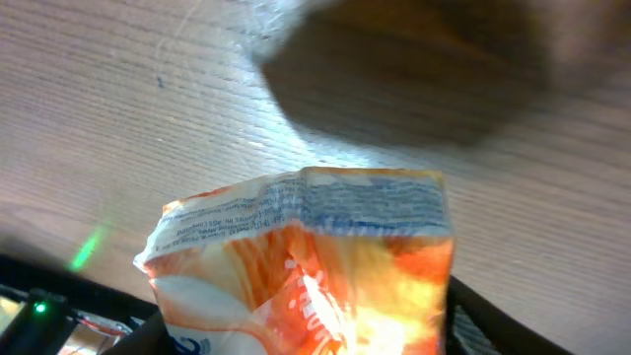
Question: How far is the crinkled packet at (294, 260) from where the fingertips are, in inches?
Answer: 1.3in

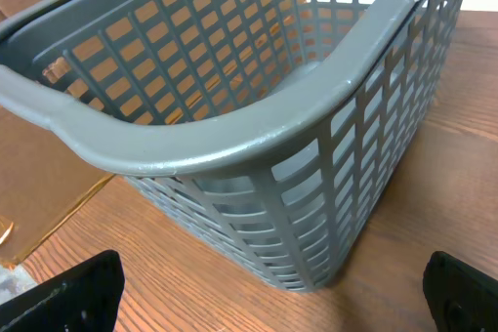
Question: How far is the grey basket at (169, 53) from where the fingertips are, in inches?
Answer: 13.3in

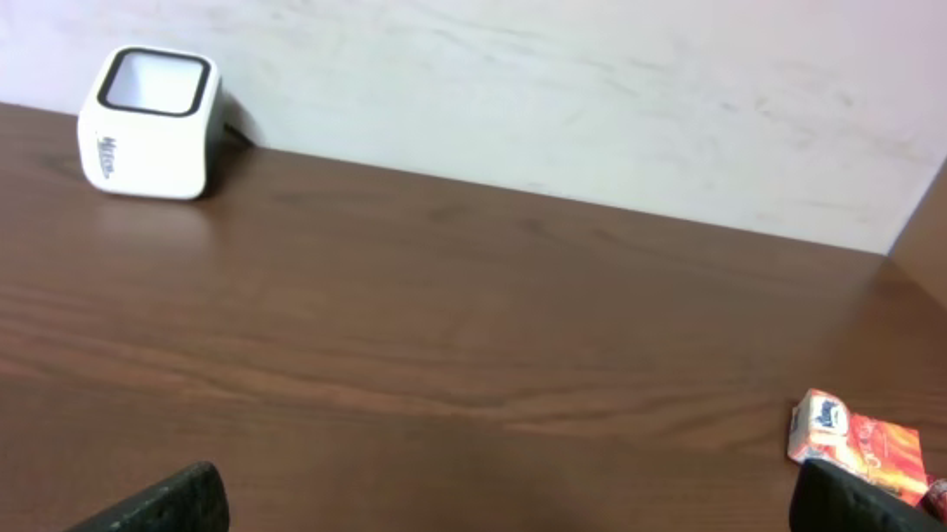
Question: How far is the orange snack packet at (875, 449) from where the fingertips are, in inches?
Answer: 13.5in

